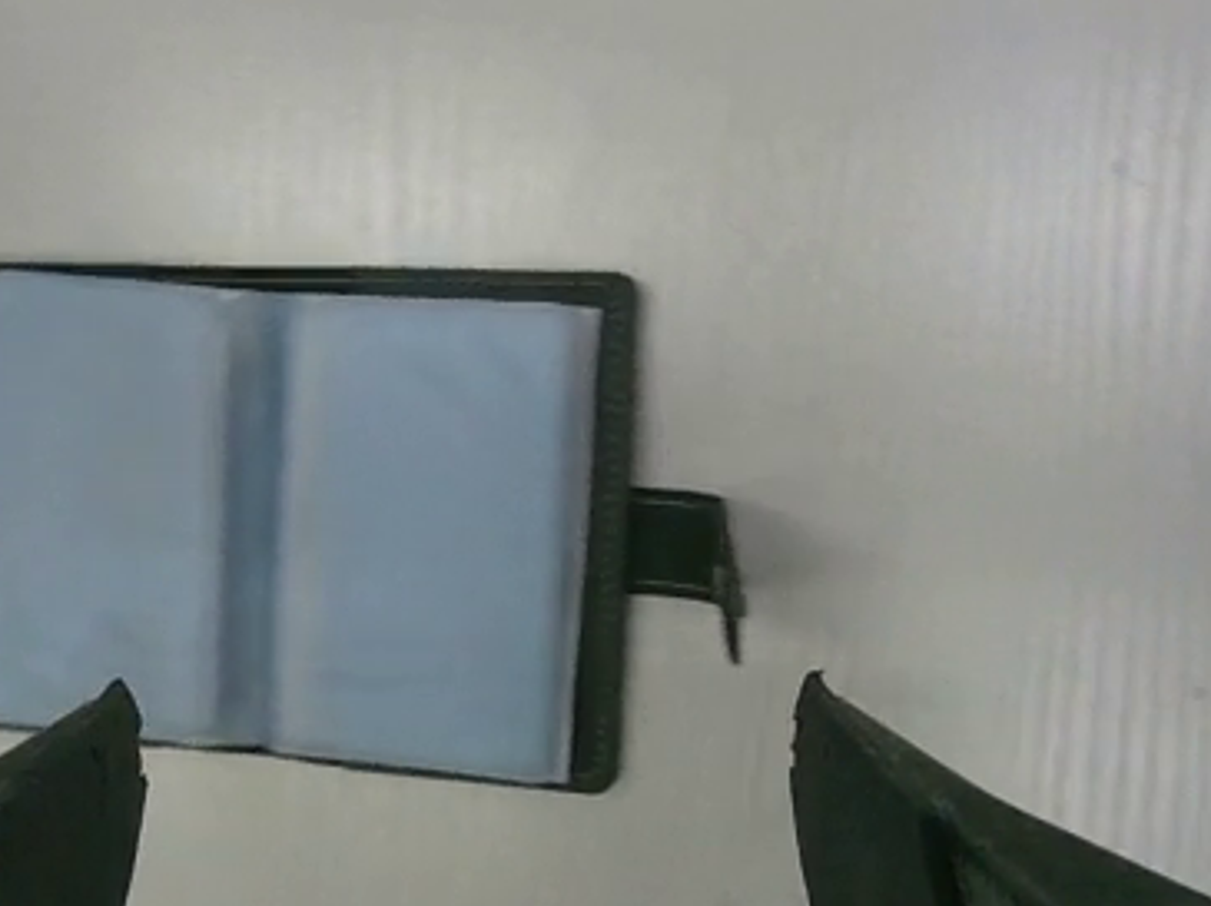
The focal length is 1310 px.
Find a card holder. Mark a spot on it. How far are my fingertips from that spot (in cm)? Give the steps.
Where the fingertips would meet: pixel (463, 734), depth ≈ 14.9 cm
Card holder: pixel (326, 506), depth ≈ 26.7 cm
Ahead = object depth - fingertip depth = 26.7 - 14.9 = 11.8 cm
Right of the fingertips ≈ -3.3 cm
Down from the fingertips ≈ -3.1 cm
Total distance = √(ahead² + right² + down²) = √(11.8² + (-3.3)² + (-3.1)²) = 12.6 cm
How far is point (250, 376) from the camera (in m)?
0.265
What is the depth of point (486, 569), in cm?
26.3
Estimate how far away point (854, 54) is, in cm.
23.8
